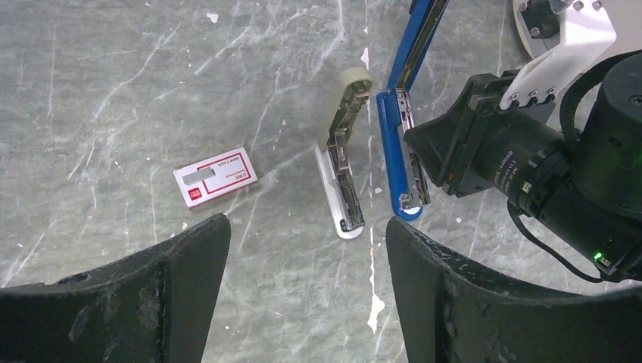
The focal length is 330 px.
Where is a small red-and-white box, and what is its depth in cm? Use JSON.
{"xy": [221, 173], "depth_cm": 30.8}
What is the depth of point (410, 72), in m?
0.35
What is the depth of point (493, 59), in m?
0.46
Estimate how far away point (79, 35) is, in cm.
30.6
